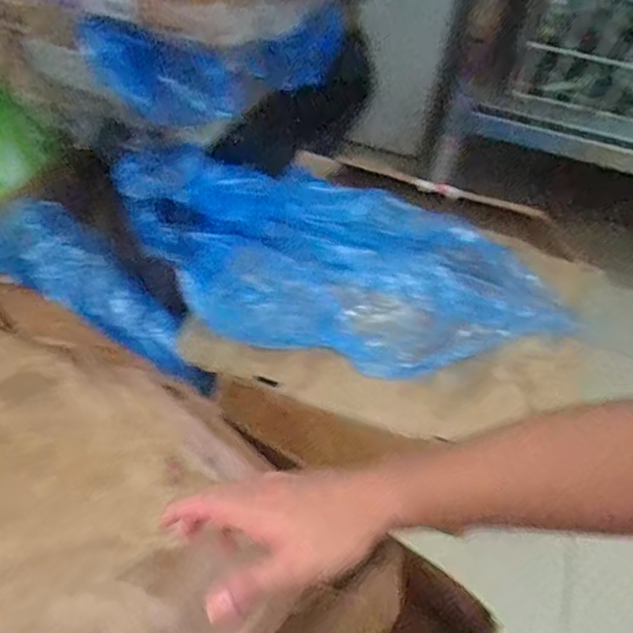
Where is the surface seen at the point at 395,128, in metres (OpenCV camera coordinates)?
(0.181, -0.432, 1.270)

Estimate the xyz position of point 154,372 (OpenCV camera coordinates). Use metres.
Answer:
(-0.211, 0.073, 0.720)

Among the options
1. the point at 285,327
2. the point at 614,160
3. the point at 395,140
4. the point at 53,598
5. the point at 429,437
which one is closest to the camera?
the point at 53,598

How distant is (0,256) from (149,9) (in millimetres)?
435

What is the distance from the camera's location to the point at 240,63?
71.8 cm

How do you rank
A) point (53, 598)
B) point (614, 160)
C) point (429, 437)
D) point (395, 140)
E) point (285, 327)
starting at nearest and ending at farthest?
point (53, 598) → point (429, 437) → point (285, 327) → point (614, 160) → point (395, 140)

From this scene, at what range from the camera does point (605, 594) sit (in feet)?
2.430

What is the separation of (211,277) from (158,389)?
221mm

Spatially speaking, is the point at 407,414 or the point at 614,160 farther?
the point at 614,160

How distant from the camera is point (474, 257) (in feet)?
3.036

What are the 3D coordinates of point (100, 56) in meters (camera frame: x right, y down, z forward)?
(-0.285, -0.342, 0.727)

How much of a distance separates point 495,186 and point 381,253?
441mm

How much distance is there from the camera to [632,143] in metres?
0.999

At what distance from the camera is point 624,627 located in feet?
2.387

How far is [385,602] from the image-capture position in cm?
50.0

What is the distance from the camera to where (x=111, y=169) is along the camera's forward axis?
2.627 ft

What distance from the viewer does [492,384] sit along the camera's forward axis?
811 mm

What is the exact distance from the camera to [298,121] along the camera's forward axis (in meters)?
1.078

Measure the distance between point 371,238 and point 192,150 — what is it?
321 millimetres

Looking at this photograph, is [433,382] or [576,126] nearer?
[433,382]

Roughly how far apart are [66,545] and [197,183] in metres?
0.517

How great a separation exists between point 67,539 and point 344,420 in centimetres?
36.4

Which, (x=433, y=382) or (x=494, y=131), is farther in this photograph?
(x=494, y=131)
